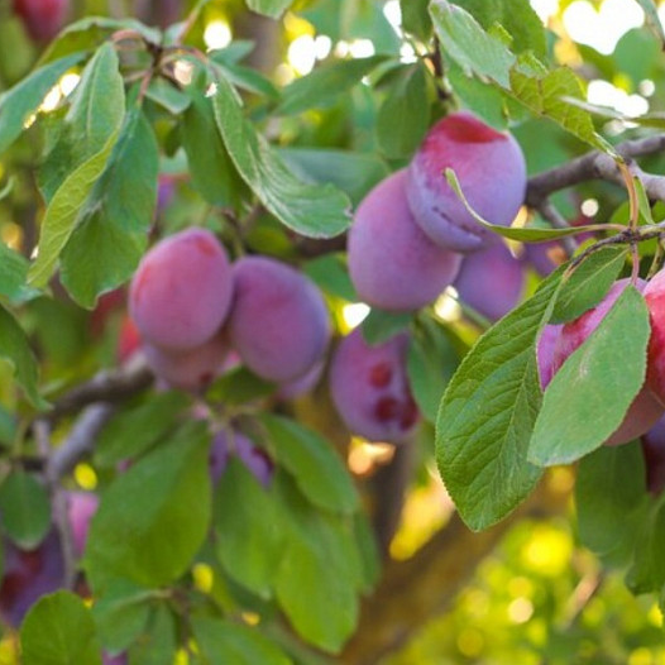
<question>How far is the green leaf at (493,415) from me, looking through this camera?</question>
<answer>Its depth is about 54.0 centimetres.</answer>
<question>Can you measure point (491,190) to the green leaf at (493,415)?</question>
<answer>Somewhere around 15.2 centimetres.</answer>
<question>Would point (663,368) be more than 100 centimetres from the camera in this shot?</question>
<answer>Nope</answer>
<question>Work out how far point (553,344) is from point (501,402).</question>
<answer>They're about 2.3 centimetres apart.</answer>
<question>What's the camera's distance to point (501,402)?</question>
<answer>The depth is 54.1 centimetres.</answer>
<question>What's the camera depth reading for point (491,190)?</question>
<answer>67.5 centimetres, roughly.</answer>
